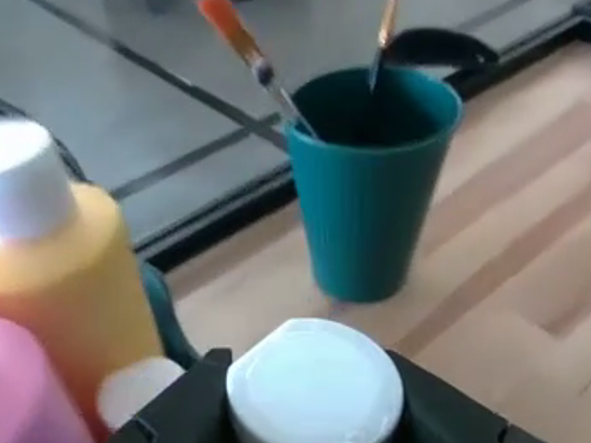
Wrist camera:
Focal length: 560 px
**If a lidar swept both from the same distance, which of the teal cup or the white cap at [316, 383] would it hit with fewer beams?
1. the teal cup 2. the white cap**
2

**If I push the tall yellow bottle at [45, 265] from its left side, will it move toward the centre or away from the centre of the photo?
1. away from the centre 2. toward the centre**
2

**If the teal cup and the tall yellow bottle at [45, 265] swapped places, on which side of the teal cup would the tall yellow bottle at [45, 265] then be in the image, right or left?
1. left 2. right**
2

**Would a stick that only spans the distance from the camera to the tall yellow bottle at [45, 265] be long enough to touch the teal cup from the camera?
1. yes 2. no**
2

**Would someone be mistaken to describe the teal cup as bigger than the white cap at [316, 383]?
1. yes 2. no**
2

